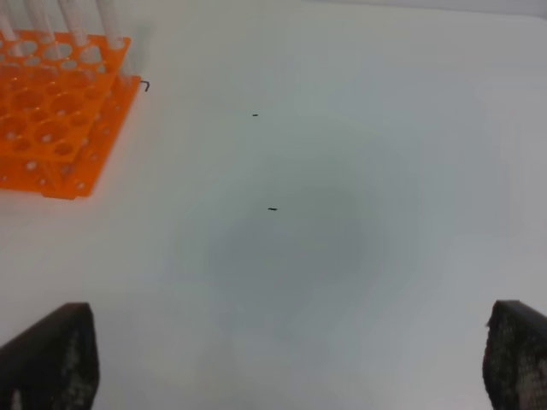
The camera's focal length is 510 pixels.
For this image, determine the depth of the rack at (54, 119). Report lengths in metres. Roughly 0.457m.
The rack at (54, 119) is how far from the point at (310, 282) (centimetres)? Estimated: 26.5cm.
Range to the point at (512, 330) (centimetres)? Estimated at 10.9cm.
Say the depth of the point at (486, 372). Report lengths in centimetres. 12.1cm, roughly.
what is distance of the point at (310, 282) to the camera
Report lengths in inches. Its depth is about 16.5in.
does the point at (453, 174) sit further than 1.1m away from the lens Nope.
